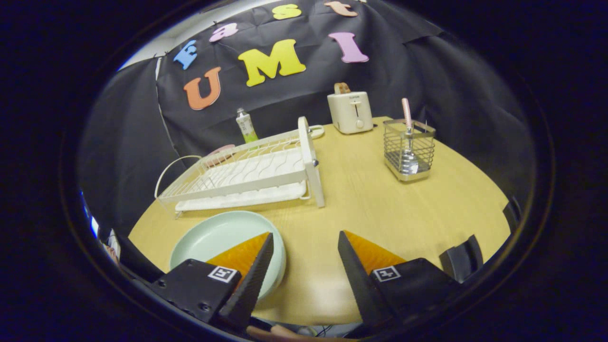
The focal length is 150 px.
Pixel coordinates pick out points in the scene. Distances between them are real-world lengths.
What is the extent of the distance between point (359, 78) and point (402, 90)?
271mm

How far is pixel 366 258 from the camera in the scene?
0.291 feet

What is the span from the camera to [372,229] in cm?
18.5

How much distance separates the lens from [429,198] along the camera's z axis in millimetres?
197

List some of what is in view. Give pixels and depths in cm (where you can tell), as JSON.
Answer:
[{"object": "white dish rack", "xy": [246, 174], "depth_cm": 40.8}, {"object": "pale green plate", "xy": [219, 236], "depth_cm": 21.0}, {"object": "cream toaster", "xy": [351, 111], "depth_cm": 45.6}, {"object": "wire basket", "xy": [409, 149]}, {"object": "green-and-white tube", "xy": [246, 126], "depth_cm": 56.8}, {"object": "spoon", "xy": [407, 128]}]

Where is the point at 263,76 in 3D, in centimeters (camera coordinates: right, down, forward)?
(-24.2, -61.3, 63.6)

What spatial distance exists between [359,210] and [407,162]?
0.14 m

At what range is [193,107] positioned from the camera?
0.69m

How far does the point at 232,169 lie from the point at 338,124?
16.49 inches

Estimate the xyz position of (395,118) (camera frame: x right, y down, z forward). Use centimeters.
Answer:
(50.3, -37.5, 72.3)

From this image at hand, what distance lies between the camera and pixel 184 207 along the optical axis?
28.7 cm

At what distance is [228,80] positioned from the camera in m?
0.63

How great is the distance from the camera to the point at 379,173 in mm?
299

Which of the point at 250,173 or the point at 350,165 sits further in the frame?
the point at 250,173

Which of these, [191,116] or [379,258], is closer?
[379,258]

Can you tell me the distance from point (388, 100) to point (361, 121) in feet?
1.40

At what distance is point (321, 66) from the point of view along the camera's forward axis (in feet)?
1.96

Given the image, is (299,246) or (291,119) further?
(291,119)
